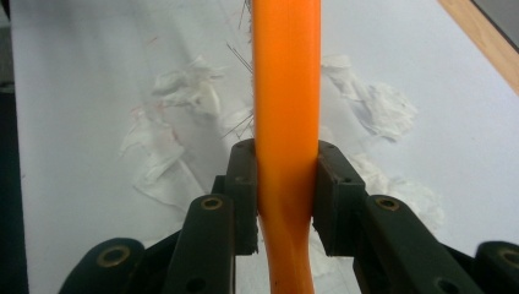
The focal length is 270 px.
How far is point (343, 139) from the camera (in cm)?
24.9
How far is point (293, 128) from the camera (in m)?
0.087
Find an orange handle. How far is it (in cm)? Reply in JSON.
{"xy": [285, 18], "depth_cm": 8.0}
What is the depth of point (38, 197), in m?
0.189
